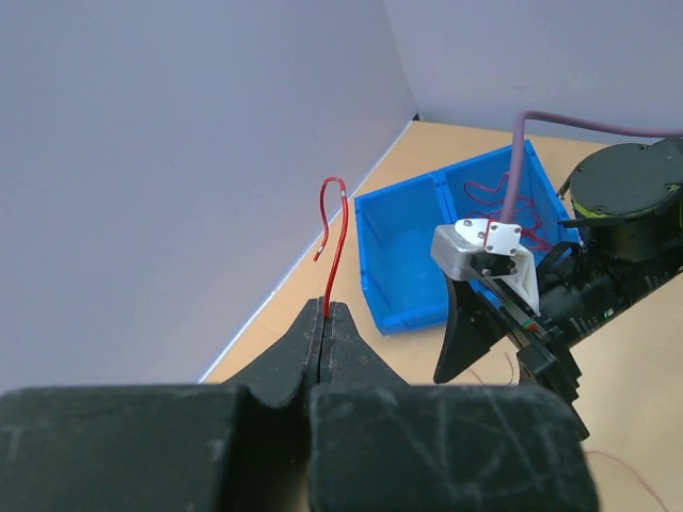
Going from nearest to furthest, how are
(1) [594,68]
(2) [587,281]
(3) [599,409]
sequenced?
(2) [587,281]
(3) [599,409]
(1) [594,68]

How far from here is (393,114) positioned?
3.106ft

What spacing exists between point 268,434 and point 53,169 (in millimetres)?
588

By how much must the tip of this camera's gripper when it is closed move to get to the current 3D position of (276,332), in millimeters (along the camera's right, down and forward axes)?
(-120, 115, 631)

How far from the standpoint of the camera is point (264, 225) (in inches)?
30.62

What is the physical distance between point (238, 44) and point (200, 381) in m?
0.59

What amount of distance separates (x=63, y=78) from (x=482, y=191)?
631 mm

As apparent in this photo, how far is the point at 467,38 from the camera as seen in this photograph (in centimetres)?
77.6

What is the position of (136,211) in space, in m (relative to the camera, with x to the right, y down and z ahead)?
(-0.299, -0.072, 0.596)

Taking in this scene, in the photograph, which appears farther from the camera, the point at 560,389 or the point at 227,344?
the point at 227,344

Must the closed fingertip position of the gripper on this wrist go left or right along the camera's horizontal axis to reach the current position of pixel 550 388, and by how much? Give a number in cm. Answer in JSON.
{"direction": "right", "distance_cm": 13.8}

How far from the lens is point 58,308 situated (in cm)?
56.2

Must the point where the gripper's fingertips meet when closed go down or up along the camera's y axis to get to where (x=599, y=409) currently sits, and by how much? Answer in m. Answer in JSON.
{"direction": "down", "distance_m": 0.166}

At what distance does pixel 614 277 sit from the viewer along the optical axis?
29.2cm

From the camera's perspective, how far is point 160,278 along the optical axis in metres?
0.66

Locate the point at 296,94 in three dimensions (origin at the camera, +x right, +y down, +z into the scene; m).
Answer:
(-0.085, -0.295, 0.733)

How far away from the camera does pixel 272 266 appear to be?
82.7 centimetres

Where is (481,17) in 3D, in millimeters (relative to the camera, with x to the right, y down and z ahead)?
(242, -432, 730)

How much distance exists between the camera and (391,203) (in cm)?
74.6

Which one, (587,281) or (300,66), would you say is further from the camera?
(300,66)

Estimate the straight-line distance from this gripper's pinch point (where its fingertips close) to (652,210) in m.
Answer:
0.21

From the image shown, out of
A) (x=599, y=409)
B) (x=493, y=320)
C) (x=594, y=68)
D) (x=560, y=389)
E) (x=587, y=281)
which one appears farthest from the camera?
(x=594, y=68)

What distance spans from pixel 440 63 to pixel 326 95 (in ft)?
0.86

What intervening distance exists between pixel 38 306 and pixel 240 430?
0.64 metres

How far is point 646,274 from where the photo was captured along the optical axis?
289 millimetres

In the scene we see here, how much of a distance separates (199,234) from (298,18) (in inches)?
15.46

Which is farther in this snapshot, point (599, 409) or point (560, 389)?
point (599, 409)
